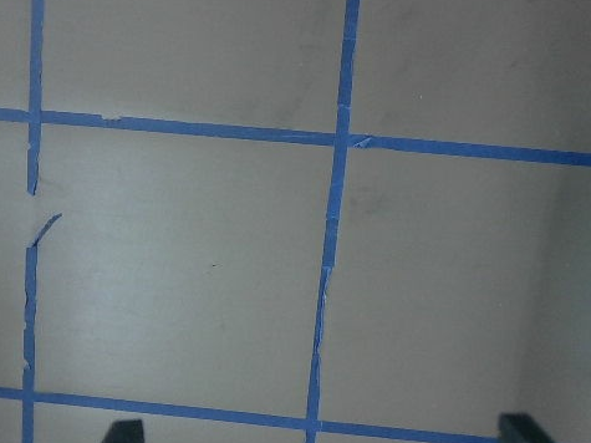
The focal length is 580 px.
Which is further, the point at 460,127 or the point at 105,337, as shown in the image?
the point at 105,337

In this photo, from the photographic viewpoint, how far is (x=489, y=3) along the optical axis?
437 millimetres

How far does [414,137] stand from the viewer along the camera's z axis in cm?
45.3

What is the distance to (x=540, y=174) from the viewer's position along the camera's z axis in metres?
0.455

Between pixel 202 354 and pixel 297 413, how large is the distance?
0.096 metres

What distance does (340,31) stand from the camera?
1.451ft

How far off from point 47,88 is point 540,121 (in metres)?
0.385

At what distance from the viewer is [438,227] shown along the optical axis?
0.464 metres

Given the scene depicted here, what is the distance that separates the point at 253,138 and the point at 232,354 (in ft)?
0.590

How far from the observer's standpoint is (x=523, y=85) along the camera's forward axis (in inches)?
17.53

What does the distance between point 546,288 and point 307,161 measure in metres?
0.216

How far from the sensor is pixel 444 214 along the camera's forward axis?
1.516ft

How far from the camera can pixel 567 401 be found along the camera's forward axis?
48.3 cm

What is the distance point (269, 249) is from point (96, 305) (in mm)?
154

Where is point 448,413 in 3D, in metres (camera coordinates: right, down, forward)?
(0.127, 0.160, 0.487)

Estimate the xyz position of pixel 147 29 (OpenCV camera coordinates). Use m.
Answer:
(-0.115, -0.149, 0.445)

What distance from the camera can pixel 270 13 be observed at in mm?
441

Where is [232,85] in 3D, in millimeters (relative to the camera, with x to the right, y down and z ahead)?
(-50, -106, 450)

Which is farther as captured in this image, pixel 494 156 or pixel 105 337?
pixel 105 337

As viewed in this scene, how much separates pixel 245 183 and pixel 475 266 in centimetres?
19.6

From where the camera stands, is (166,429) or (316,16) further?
(166,429)
